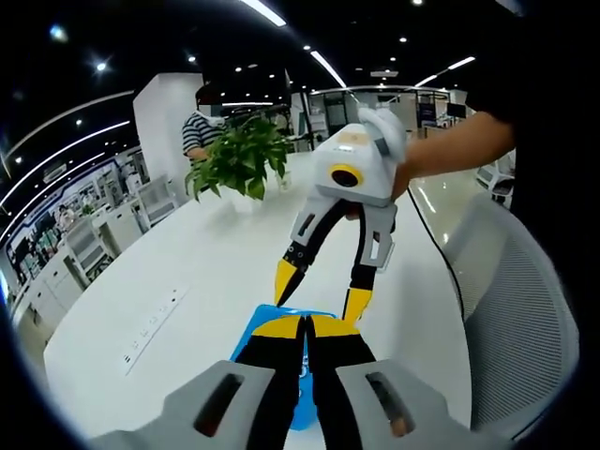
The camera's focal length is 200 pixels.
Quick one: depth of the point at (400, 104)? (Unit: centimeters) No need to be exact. Depth: 485 centimeters.
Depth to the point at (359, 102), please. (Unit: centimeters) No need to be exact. Maybe 526 centimeters.
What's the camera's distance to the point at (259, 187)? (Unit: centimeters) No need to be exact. About 63 centimeters from the camera.
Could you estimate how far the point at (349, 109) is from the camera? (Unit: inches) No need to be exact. Somewhere near 214 inches.
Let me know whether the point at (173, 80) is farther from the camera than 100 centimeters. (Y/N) Y.
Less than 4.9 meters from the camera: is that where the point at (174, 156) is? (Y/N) Y.
